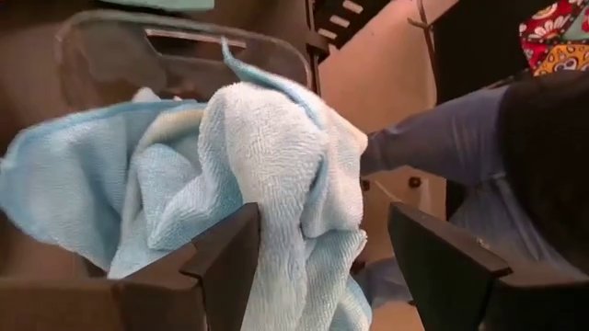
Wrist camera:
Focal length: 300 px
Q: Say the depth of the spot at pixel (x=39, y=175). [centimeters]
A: about 13.6cm
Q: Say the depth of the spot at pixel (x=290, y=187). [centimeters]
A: about 11.0cm
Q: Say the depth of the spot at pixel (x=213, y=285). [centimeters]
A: about 6.4cm
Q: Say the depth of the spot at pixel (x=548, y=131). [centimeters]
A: about 55.7cm
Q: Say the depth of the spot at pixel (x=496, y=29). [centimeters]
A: about 172.7cm
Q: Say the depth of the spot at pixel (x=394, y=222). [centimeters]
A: about 10.1cm
